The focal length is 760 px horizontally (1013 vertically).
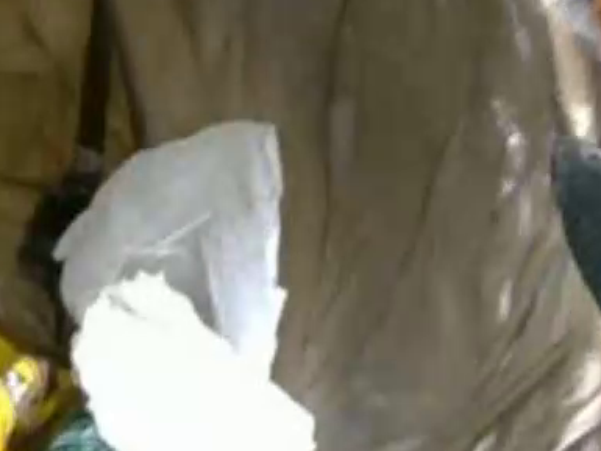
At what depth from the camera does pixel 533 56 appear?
0.21m

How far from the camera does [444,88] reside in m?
0.25

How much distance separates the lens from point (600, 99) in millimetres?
194

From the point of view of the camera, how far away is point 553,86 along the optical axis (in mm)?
209
